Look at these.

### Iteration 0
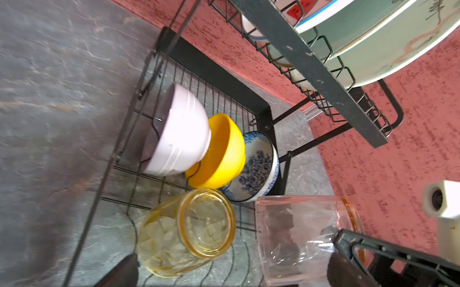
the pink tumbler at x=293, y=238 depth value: 7 in
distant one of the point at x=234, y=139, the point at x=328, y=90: the point at x=234, y=139
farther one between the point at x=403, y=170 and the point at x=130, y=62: the point at x=403, y=170
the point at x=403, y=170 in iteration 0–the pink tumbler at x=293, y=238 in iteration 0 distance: 26 in

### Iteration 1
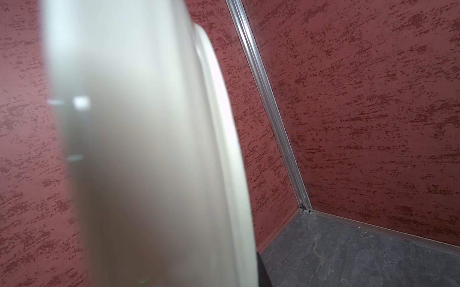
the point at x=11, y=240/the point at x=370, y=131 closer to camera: the point at x=11, y=240
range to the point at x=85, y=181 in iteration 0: 10 in

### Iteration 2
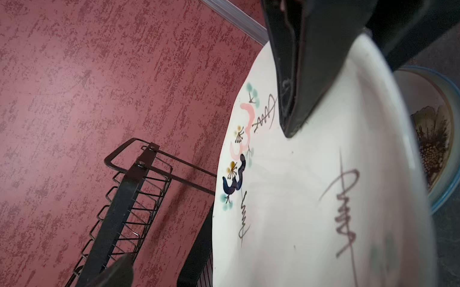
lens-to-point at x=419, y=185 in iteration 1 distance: 20 in
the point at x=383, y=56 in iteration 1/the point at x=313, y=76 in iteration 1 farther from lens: the point at x=313, y=76 in iteration 1
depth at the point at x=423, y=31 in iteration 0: 7 in
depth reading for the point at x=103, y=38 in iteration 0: 14 in
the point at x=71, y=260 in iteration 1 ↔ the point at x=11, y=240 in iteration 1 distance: 4 in
